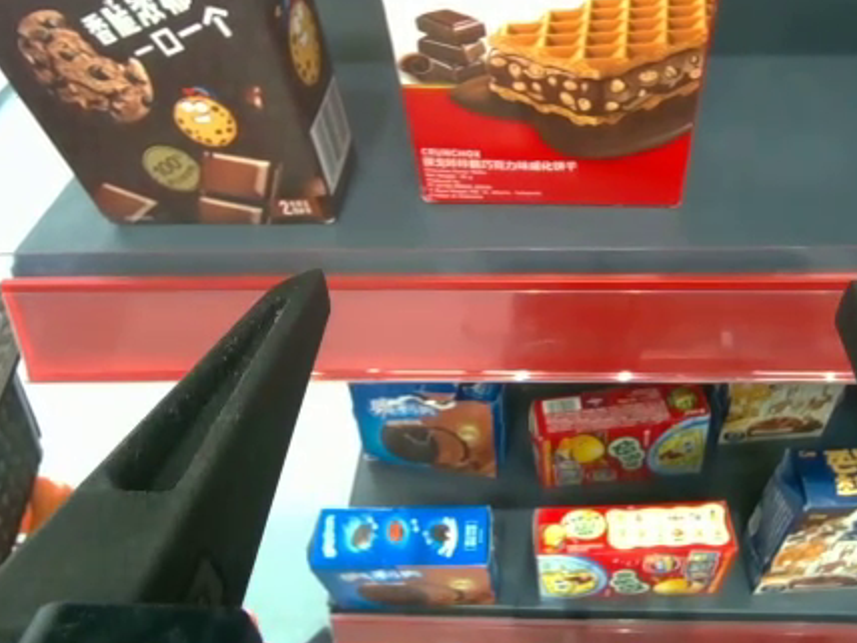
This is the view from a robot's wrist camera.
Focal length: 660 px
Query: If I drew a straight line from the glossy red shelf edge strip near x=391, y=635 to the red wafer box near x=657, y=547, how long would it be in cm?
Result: roughly 22.3 cm
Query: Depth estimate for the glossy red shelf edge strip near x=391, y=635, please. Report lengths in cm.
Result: roughly 51.1 cm
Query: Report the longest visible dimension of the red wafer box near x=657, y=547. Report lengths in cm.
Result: roughly 13.9 cm
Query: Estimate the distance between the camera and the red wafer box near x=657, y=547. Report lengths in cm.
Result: roughly 45.7 cm
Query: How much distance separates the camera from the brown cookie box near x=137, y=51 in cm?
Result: roughly 18.3 cm
